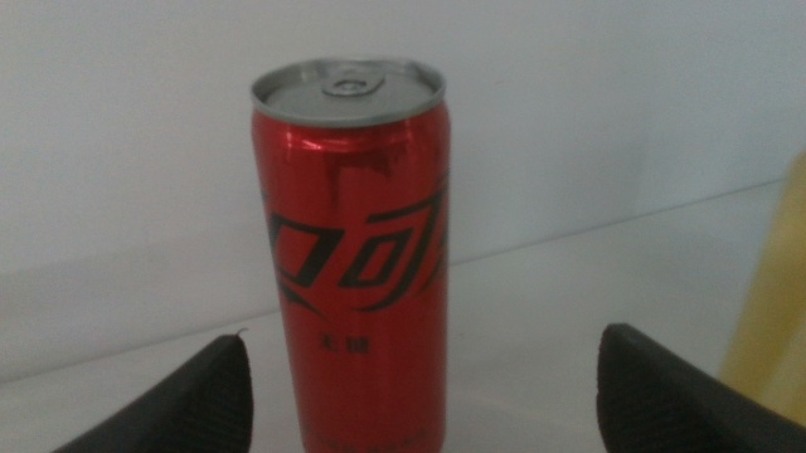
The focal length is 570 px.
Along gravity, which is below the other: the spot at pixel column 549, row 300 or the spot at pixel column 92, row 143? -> the spot at pixel column 549, row 300
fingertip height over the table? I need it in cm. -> around 11.1 centimetres
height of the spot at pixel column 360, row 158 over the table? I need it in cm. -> around 14.0 centimetres
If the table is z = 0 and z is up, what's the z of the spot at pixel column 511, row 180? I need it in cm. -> around 4.5 centimetres
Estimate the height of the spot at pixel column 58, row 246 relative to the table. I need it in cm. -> around 5.7 centimetres
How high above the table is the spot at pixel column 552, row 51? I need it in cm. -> around 11.9 centimetres
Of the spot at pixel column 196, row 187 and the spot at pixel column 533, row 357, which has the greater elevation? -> the spot at pixel column 196, row 187
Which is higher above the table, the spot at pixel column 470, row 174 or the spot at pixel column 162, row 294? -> the spot at pixel column 470, row 174
